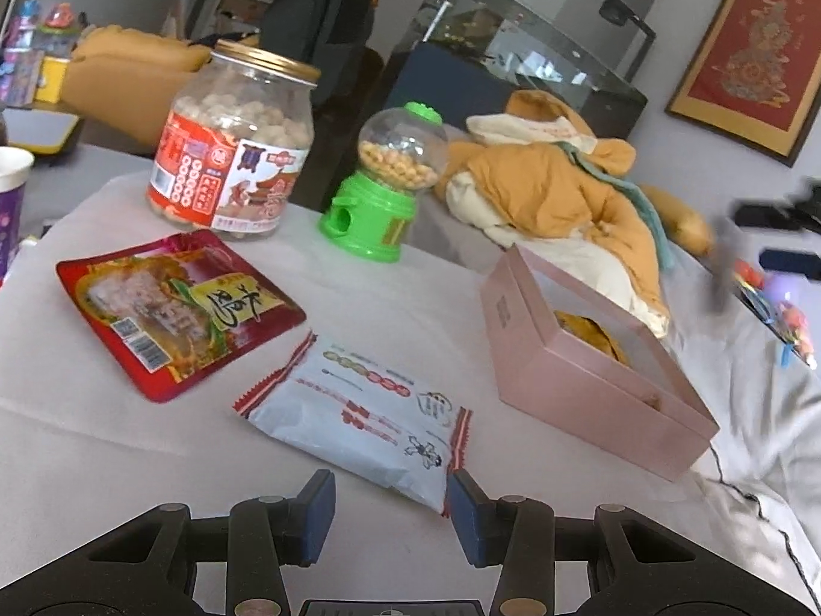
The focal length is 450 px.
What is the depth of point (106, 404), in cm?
15.7
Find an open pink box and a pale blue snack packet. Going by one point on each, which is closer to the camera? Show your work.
Open pink box: pixel (593, 359), depth: about 28.5 cm
Pale blue snack packet: pixel (365, 419), depth: about 19.8 cm
Comparison: 19.8 < 28.5
Closer to the camera: pale blue snack packet
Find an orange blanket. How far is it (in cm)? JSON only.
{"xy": [563, 190], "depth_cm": 99.5}
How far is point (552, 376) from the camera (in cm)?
29.3
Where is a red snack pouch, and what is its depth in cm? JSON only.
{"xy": [172, 311], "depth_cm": 20.2}
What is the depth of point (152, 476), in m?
0.145
